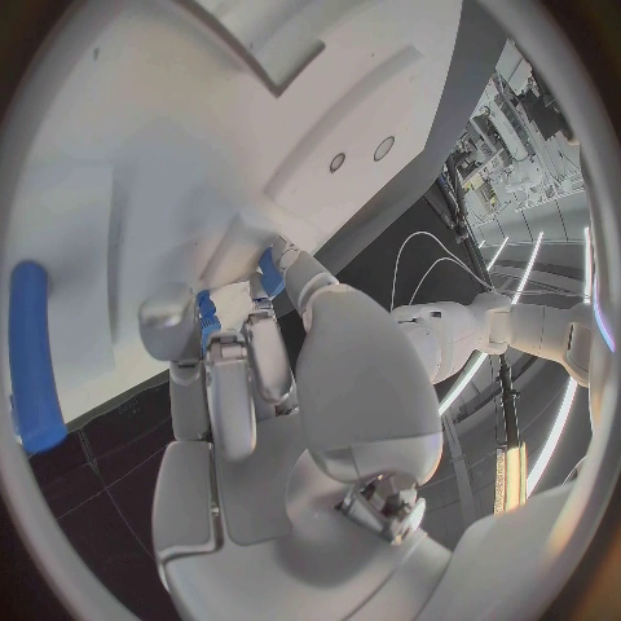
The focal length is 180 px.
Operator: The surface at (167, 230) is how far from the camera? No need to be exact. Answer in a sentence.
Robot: As far as I can tell, the surface at (167, 230) is 0.06 meters from the camera.
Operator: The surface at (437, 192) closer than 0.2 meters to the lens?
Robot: no
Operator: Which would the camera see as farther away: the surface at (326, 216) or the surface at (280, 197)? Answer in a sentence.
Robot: Between the surface at (326, 216) and the surface at (280, 197), the more distant from the lens is the surface at (326, 216).
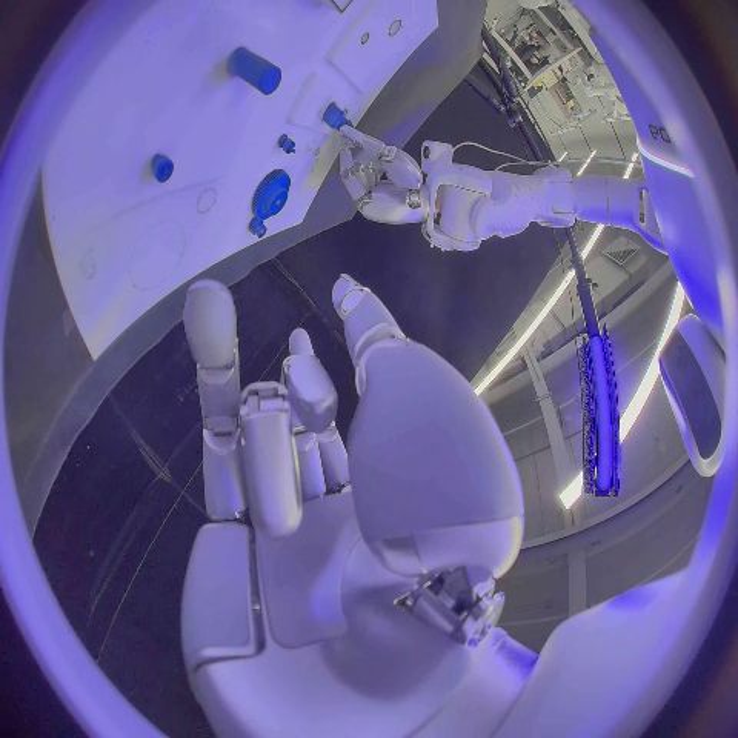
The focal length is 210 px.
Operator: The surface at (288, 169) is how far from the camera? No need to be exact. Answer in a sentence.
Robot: As far as I can tell, the surface at (288, 169) is 0.22 meters from the camera.
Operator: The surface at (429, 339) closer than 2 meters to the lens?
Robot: yes
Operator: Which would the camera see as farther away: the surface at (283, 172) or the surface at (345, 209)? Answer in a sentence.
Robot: Between the surface at (283, 172) and the surface at (345, 209), the more distant from the lens is the surface at (345, 209).
